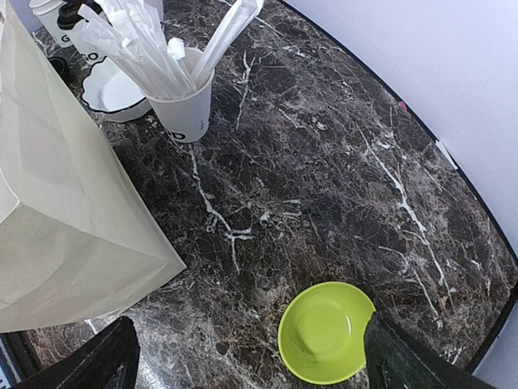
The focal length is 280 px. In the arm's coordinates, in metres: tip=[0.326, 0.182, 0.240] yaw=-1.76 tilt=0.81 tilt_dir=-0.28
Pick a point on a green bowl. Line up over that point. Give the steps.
Green bowl: at (322, 326)
Going straight down, the gripper lands at: (236, 308)
Offset right in the picture ≈ 0.099 m
Offset up in the picture ≈ -0.025 m
Picture right, in the arm's axes = (cos(yaw), sin(yaw)) = (cos(-1.76), sin(-1.76)) = (-0.188, -0.982)
Picture up, in the arm's axes = (-sin(yaw), cos(yaw)) = (0.982, -0.188)
Move = offset right × picture right + offset up × picture up = 0.099 × (-0.188, -0.982) + (-0.025) × (0.982, -0.188) = (-0.043, -0.093) m
Target = tip + move = (0.326, 0.182) + (-0.043, -0.093) = (0.283, 0.089) m
Distance to move = √((-0.043)² + (-0.093)²) = 0.102 m
Lined up before the move (within 0.02 m)? 0.102 ≥ 0.02, so no
